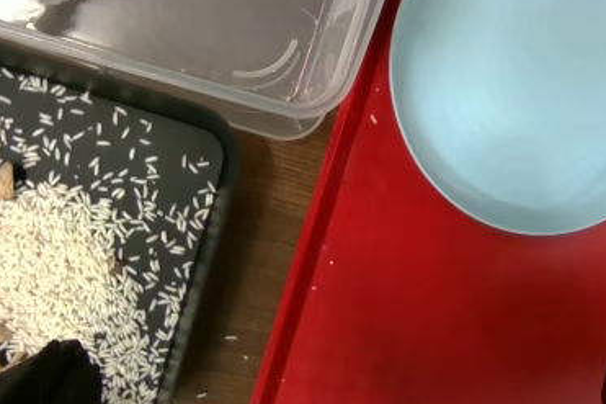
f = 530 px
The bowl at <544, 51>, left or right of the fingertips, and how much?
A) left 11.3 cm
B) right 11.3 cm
B
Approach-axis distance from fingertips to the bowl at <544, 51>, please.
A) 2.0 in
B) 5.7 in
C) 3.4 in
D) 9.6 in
D
